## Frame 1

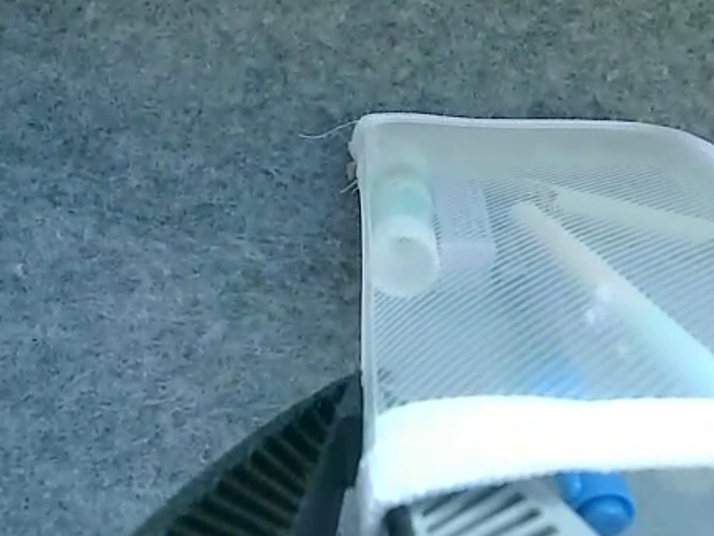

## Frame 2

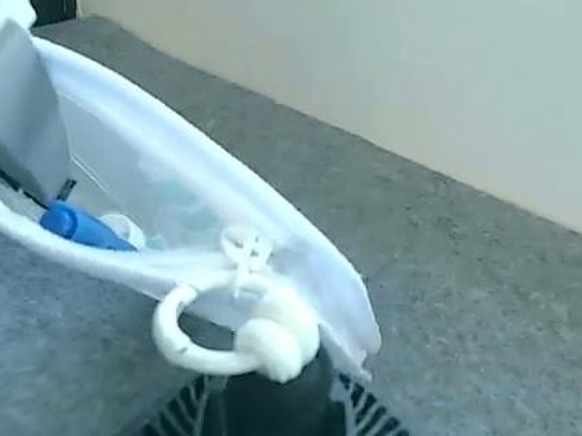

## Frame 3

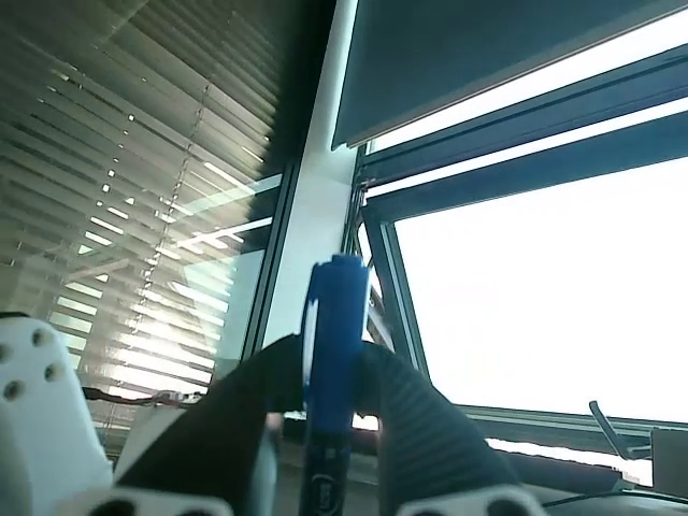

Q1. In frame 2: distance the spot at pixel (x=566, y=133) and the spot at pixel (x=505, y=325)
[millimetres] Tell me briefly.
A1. approx 158 millimeters

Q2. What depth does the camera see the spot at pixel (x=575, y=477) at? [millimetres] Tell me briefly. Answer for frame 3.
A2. About 392 millimeters.

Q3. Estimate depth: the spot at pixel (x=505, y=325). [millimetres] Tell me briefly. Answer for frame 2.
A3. Around 354 millimeters.

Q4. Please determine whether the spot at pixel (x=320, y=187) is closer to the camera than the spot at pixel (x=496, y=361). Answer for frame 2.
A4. Nope

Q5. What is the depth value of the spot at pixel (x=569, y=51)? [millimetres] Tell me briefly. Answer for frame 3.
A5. 575 millimeters from the camera.

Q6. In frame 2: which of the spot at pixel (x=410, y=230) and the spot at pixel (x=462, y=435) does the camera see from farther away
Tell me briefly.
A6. The spot at pixel (x=410, y=230) lies farther out.

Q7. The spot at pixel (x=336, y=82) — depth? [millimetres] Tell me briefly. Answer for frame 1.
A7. Around 294 millimeters.

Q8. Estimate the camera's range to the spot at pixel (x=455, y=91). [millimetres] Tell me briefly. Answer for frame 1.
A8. I'd estimate 290 millimeters.

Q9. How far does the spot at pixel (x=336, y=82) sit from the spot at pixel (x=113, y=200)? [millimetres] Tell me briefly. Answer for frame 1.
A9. Close to 103 millimeters.

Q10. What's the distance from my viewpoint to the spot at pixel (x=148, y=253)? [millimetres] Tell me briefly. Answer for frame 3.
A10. Around 685 millimeters.

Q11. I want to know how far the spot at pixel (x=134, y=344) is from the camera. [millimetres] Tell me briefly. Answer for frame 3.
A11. It's 658 millimeters away.

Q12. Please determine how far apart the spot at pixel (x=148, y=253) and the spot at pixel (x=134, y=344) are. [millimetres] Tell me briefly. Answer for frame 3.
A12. I'd say 127 millimeters.

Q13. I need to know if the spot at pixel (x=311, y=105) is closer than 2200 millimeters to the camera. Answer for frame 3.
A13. Yep

